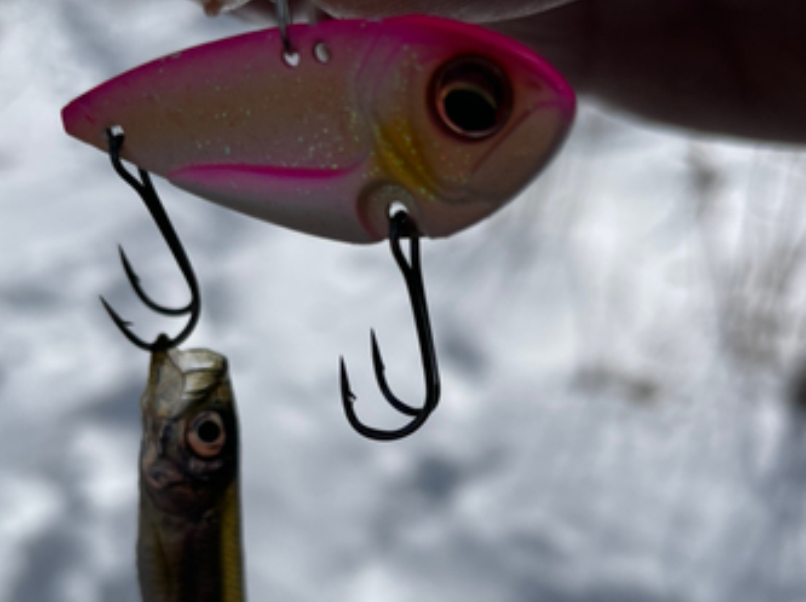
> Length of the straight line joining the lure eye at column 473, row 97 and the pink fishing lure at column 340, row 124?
1.5 cm
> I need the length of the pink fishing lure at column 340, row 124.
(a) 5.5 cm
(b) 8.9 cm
a
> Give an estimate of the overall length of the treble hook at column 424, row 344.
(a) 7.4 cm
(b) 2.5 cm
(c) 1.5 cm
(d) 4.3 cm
b
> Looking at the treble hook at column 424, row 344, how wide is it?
1.0 cm
